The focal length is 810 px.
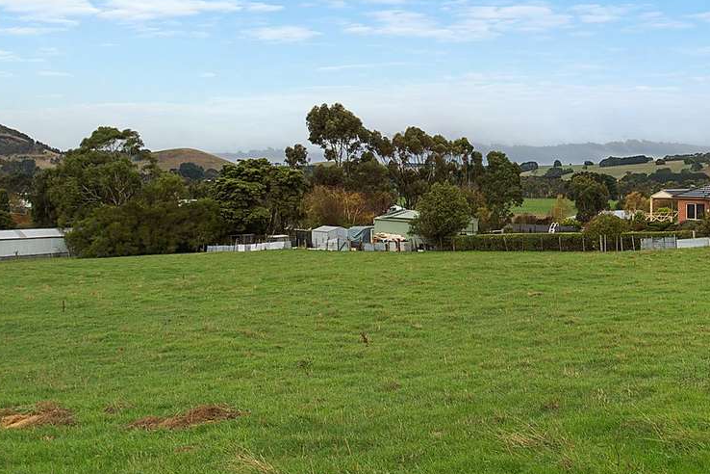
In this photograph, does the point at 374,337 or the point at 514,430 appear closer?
the point at 514,430

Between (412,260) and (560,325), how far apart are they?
27.8 m

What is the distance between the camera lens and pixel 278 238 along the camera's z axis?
67.6 metres

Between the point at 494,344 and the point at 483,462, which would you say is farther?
the point at 494,344

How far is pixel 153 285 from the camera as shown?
3420cm

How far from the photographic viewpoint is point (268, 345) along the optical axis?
17653mm

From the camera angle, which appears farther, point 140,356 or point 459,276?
point 459,276

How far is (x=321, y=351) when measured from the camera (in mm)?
16529

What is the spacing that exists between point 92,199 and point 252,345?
6184 centimetres

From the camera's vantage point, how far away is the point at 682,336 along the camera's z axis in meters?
14.9

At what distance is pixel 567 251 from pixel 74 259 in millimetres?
33269

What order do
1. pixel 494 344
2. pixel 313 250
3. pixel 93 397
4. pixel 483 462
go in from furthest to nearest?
pixel 313 250
pixel 494 344
pixel 93 397
pixel 483 462

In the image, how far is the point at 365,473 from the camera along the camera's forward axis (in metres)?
8.21

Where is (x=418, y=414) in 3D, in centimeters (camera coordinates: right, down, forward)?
(84, 224, 1049)

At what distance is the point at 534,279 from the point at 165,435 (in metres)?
21.8

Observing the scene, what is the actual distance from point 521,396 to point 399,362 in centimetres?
395

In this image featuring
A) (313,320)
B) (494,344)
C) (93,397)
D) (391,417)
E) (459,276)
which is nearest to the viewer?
(391,417)

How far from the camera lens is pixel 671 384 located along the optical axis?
427 inches

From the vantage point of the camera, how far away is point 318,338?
1814 centimetres

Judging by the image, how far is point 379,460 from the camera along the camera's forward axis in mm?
8593

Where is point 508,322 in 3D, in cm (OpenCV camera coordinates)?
(362, 200, 1901)

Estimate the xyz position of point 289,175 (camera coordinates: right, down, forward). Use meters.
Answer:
(-5.58, -5.41, 72.64)

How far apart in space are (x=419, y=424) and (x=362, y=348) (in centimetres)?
658
